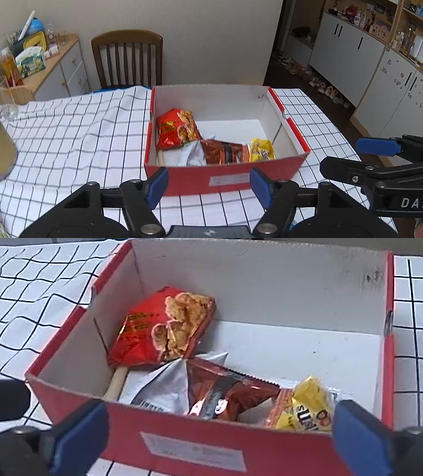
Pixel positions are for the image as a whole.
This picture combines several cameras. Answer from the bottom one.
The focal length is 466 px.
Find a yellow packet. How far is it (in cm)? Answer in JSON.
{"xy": [305, 407], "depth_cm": 35.7}
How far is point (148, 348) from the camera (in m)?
0.470
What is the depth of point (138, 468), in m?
0.396
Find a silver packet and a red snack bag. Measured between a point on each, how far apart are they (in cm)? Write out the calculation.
Silver packet: pixel (158, 389), depth ~ 42.6 cm
Red snack bag: pixel (164, 326), depth ~ 45.9 cm
Difference across the image ~ 5.7 cm
Depth difference = 45.9 - 42.6 = 3.3 cm
Straight-line distance = sqrt(difference across the image**2 + depth difference**2) = sqrt(5.7**2 + 3.3**2) = 6.6 cm
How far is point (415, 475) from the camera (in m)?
0.074
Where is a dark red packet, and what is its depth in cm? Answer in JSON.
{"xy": [227, 395], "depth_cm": 38.0}
